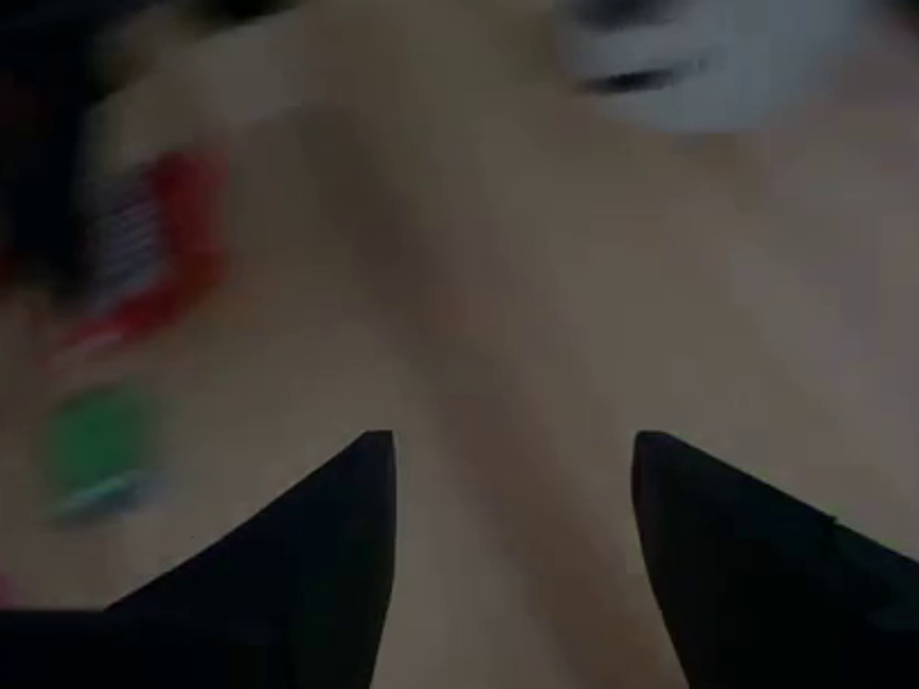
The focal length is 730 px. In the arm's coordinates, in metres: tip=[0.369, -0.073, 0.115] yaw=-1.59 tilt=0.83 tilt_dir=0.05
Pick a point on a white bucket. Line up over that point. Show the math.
White bucket: at (708, 12)
Where the gripper would land: (516, 586)
Gap right in the image ≈ 0.066 m
Gap up in the image ≈ 0.165 m
Image right, in the arm's axes = (cos(yaw), sin(yaw)) = (cos(-1.59), sin(-1.59)) = (-0.019, -1.000)
Image up, in the arm's axes = (-sin(yaw), cos(yaw)) = (1.000, -0.019)
Move = gap right × image right + gap up × image up = 0.066 × (-0.019, -1.000) + 0.165 × (1.000, -0.019) = (0.164, -0.069) m
Target = tip + move = (0.369, -0.073) + (0.164, -0.069) = (0.533, -0.142) m
Distance to move = √(0.164² + (-0.069)²) = 0.178 m
Lined up to begin with (within 0.02 m)? 0.178 ≥ 0.02, so no
